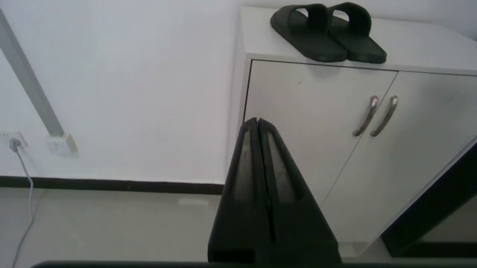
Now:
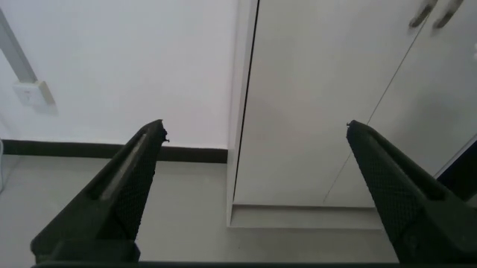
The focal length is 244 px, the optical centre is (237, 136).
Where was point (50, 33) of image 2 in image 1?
[77, 102]
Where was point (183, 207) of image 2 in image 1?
[186, 235]
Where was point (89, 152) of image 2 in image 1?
[105, 186]
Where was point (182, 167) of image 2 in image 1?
[185, 198]
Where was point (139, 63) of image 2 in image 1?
[150, 122]
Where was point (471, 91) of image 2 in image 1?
[405, 169]
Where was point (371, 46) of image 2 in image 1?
[327, 146]
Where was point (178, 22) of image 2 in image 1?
[183, 94]
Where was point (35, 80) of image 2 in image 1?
[63, 134]
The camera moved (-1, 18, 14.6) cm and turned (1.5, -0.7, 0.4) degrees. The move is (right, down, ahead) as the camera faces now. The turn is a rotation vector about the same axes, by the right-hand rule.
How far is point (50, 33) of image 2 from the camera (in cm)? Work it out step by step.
Match in image 1: (77, 102)
Lens distortion: small
Without the rotation = (77, 102) rotated by (-1.5, 0.7, -0.4) degrees = (82, 110)
Parallax in y = 110 − 33 = 77 px
Pixels from centre = 110 − 136 = -26 px
Depth = (focal length × move down − pixels from centre × move ahead) / parallax = (244 × 18 − (-26) × 14.6) / 77 = (4392 − (-379.6)) / 77 = 4771.6 / 77 = 62.0 cm
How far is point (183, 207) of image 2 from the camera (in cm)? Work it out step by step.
Match in image 1: (186, 235)
Lens distortion: small
Without the rotation = (186, 235) rotated by (-1.5, 0.7, -0.4) degrees = (189, 243)
Parallax in y = 243 − 207 = 36 px
Pixels from centre = 243 − 136 = 107 px
Depth = (focal length × move down − pixels from centre × move ahead) / parallax = (244 × 18 − 107 × 14.6) / 36 = (4392 − 1562.2) / 36 = 2829.8 / 36 = 78.6 cm
